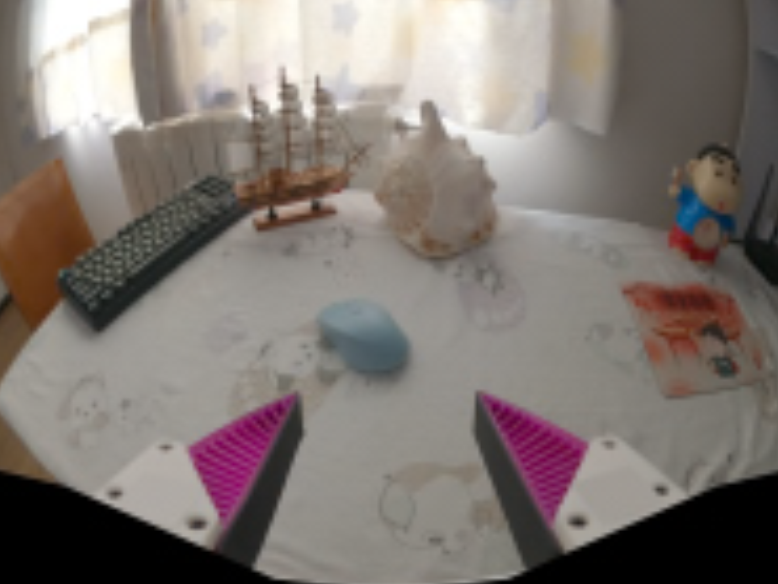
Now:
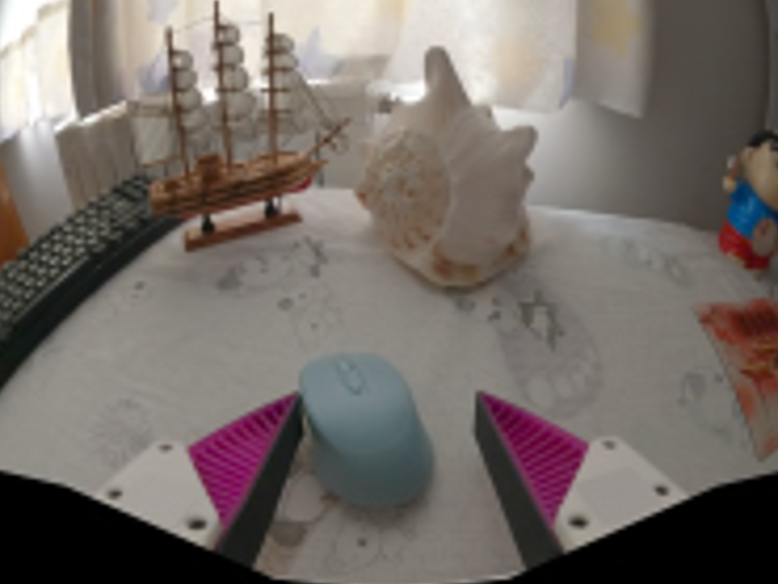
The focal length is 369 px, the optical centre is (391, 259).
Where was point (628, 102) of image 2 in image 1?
[595, 123]
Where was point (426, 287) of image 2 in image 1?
[417, 256]
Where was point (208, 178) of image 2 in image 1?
[276, 183]
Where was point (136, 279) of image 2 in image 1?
[223, 248]
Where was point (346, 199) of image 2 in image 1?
[368, 200]
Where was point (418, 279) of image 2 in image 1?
[412, 251]
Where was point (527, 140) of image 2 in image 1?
[478, 166]
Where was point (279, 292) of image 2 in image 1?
[324, 256]
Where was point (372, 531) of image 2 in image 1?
[373, 377]
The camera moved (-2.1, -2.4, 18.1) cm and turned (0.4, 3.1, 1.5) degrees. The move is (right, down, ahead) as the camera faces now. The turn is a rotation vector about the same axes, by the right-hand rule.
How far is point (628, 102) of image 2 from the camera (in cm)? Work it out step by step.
Match in image 1: (595, 123)
Lens distortion: too large to triangulate
Estimated depth ≈ 48.3 cm
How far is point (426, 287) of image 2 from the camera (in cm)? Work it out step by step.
Match in image 1: (417, 256)
Lens distortion: small
Without the rotation = (417, 256) rotated by (-0.4, -3.1, -1.5) degrees = (397, 258)
Disparity in x = 397 − 426 = -29 px
Pixels from centre = 397 − 391 = 6 px
Depth = (focal length × move right − pixels from centre × move ahead) ÷ disparity = (369 × (-2.1) − 6 × 18.1) ÷ (-29) = (-774.9 − 108.6) ÷ (-29) = -883.5 ÷ (-29) = 30.5 cm
